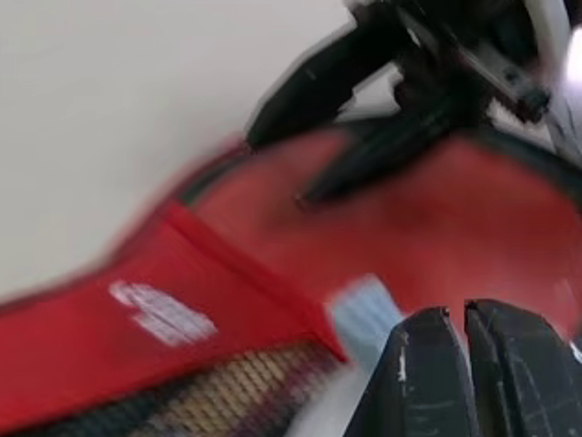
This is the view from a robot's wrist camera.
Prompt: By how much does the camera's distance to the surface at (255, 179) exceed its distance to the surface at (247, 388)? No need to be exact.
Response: It's 3 in deeper.

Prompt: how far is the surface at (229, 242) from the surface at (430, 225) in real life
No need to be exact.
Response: That's roughly 3 in.

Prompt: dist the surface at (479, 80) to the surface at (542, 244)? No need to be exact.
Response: That's roughly 3 in.

